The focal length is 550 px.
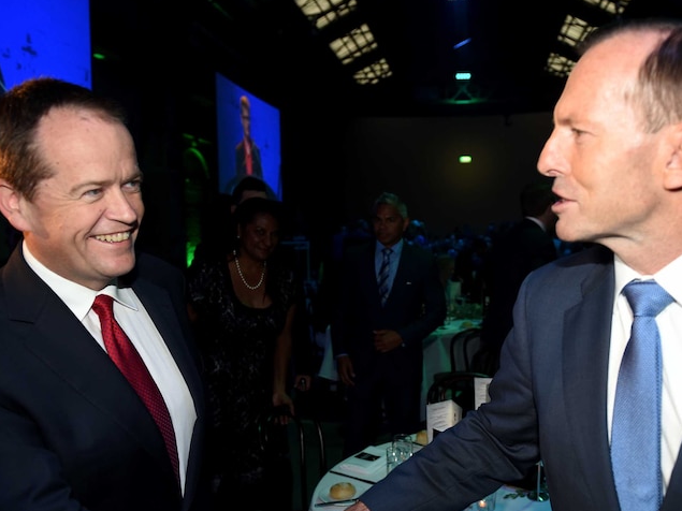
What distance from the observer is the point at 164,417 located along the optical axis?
1355 mm

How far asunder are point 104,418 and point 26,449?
0.49ft

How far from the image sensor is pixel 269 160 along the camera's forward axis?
33.1 feet

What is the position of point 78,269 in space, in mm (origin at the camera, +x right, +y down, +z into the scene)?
(-590, 33, 1290)

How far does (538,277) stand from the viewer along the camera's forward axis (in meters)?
1.25

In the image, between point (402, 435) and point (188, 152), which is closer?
point (402, 435)

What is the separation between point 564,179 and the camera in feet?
3.44

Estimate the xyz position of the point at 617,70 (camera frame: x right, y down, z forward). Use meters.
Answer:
(0.49, -0.33, 0.94)

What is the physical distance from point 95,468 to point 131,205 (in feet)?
1.88

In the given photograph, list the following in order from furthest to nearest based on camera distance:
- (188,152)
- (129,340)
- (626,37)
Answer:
(188,152), (129,340), (626,37)

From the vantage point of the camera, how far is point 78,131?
1.18 metres

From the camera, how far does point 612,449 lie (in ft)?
3.26

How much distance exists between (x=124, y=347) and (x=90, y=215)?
337 millimetres

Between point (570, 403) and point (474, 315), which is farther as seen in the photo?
point (474, 315)

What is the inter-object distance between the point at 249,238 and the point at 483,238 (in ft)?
21.1

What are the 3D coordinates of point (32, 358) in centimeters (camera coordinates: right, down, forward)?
(-63, 21, 117)

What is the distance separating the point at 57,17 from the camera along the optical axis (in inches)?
172

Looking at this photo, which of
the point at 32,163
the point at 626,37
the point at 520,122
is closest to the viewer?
the point at 626,37

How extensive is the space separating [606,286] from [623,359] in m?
0.17

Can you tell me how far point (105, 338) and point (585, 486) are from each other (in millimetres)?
1088

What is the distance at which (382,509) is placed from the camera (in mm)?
1202

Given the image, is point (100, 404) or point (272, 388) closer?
point (100, 404)

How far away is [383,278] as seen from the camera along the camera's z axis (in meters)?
3.83
